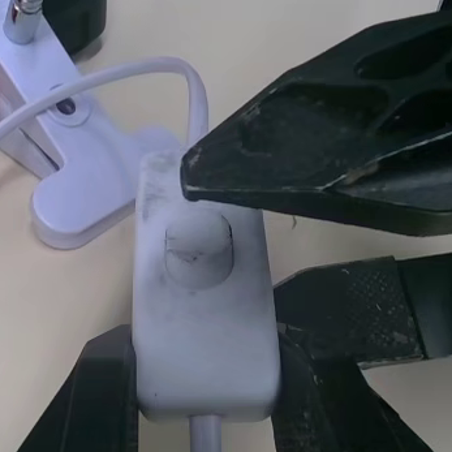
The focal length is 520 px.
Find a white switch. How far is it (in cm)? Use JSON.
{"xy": [205, 324], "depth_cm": 8.2}
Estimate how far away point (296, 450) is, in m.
0.076
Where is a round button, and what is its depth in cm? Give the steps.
Location: (199, 249)
Edge pixels: (164, 250), (232, 250)
Apparent span = 232 - 164 = 68 px
Real span ≈ 1.1 cm
Distance from the camera = focal length * real span / apparent span = 520 * 1.1 / 68 = 8.4 cm
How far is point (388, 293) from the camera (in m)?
0.138
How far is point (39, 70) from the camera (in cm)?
19.2
